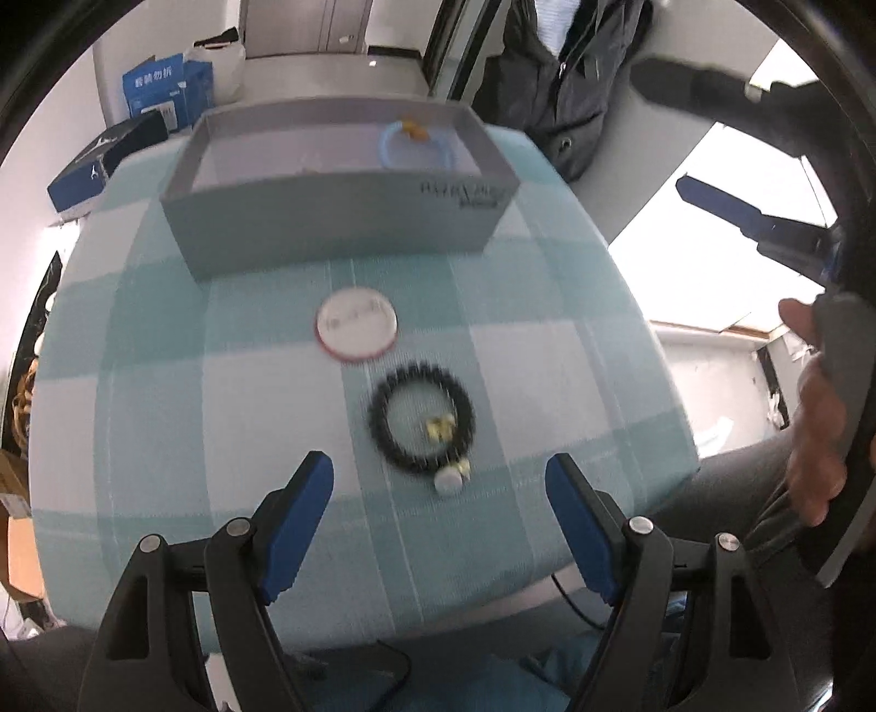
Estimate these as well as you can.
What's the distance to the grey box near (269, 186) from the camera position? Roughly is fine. I'd say 12 centimeters.
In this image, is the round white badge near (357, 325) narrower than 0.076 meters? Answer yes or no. Yes.
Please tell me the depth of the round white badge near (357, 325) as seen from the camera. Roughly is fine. It's roughly 17 centimeters from the lens.
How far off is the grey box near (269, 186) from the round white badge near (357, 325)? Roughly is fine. It comes to 8 centimeters.
